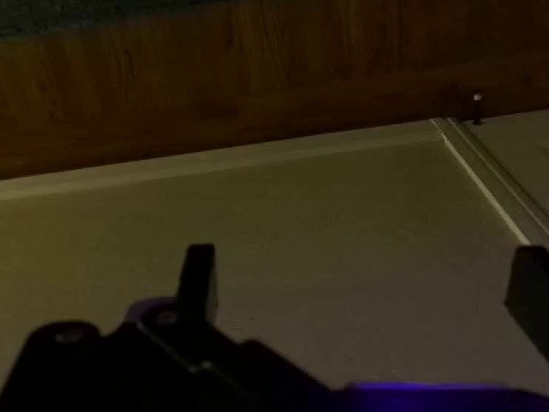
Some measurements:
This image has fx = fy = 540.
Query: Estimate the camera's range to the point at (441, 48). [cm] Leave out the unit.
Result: 121.2
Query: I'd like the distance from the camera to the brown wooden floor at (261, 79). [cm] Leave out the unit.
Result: 129.0
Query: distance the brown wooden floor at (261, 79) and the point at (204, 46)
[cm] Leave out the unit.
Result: 15.0
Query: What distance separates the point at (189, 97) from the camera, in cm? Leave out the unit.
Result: 132.5
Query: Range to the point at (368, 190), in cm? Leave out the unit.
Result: 110.9
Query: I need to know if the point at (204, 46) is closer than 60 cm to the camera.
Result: Nope
